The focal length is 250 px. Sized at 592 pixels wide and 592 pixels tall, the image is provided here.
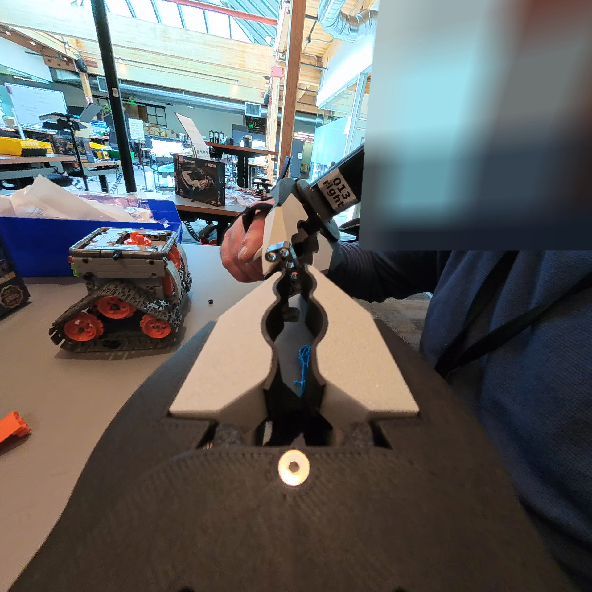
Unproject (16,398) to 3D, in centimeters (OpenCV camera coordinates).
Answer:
(-26.3, 9.6, 23.4)

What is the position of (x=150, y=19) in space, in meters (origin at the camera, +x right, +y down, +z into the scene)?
(-2.807, -5.332, 4.785)

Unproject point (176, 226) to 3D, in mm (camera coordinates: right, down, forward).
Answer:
(-294, -171, 612)

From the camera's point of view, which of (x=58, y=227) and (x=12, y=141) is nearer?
(x=58, y=227)

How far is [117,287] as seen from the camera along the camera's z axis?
282 millimetres

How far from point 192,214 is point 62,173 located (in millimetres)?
1594

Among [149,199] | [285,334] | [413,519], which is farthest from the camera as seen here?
[149,199]

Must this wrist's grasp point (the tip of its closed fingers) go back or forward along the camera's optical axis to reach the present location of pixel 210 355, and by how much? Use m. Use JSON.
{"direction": "back", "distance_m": 0.073}

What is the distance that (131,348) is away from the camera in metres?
0.302

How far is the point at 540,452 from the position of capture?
0.609 feet

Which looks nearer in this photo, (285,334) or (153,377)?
(153,377)

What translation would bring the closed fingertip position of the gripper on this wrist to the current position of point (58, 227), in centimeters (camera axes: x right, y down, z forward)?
(-36.7, -9.1, 23.2)

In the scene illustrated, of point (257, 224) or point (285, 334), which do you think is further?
point (285, 334)

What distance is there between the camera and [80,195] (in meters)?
0.510

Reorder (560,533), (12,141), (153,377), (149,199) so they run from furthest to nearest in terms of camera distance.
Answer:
(12,141) > (149,199) > (560,533) > (153,377)

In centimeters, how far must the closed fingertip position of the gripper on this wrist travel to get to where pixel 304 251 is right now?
7.3

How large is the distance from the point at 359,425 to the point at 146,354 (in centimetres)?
31.3

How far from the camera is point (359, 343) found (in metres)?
0.084

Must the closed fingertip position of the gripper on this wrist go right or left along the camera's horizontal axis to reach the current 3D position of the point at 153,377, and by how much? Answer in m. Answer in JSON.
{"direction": "left", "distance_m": 0.041}

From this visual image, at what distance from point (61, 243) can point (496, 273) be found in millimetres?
596

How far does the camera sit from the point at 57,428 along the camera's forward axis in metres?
0.215

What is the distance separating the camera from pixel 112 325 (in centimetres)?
32.9

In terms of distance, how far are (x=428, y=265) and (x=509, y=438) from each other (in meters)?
0.249

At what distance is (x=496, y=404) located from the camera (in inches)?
8.85

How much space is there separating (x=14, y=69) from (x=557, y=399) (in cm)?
834.3

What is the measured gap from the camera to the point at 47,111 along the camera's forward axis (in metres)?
3.113

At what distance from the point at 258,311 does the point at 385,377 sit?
5.2cm
